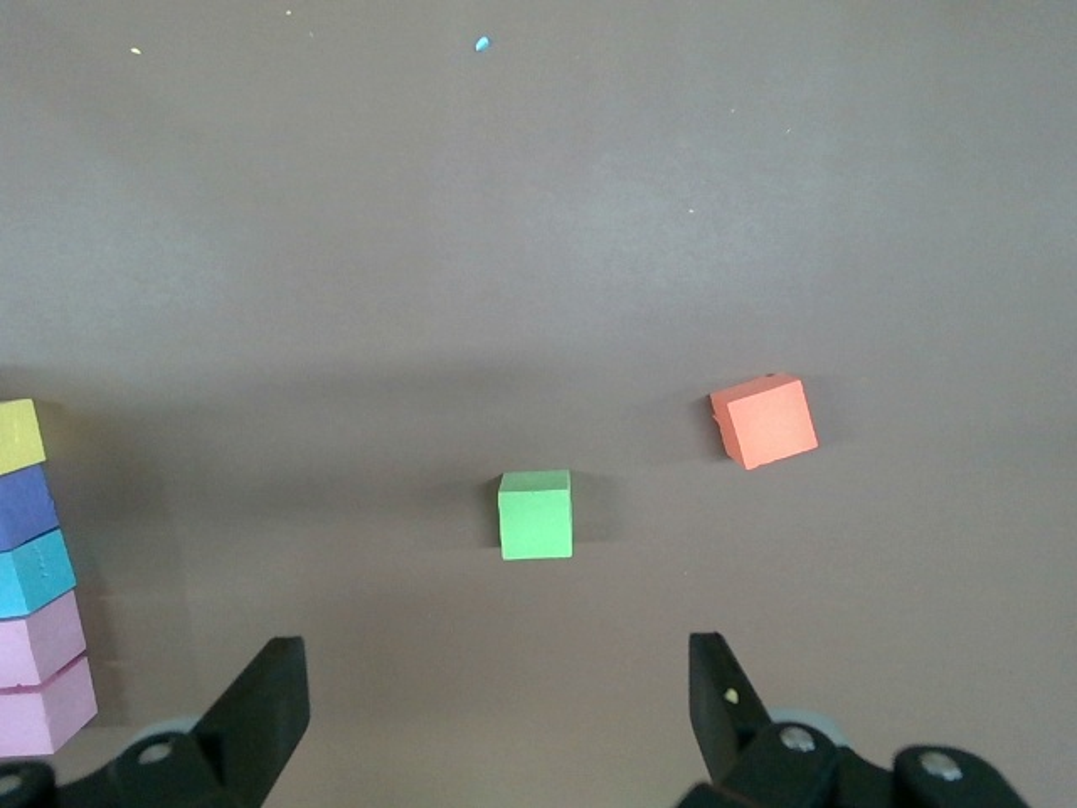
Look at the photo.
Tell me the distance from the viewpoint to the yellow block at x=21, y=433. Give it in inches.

22.9 inches

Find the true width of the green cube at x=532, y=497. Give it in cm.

5.9 centimetres

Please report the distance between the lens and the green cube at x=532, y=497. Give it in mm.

540 millimetres

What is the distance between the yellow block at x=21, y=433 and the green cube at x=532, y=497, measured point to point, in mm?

468 millimetres

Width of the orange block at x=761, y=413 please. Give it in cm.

7.1 centimetres

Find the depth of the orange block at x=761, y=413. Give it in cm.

52.3 centimetres

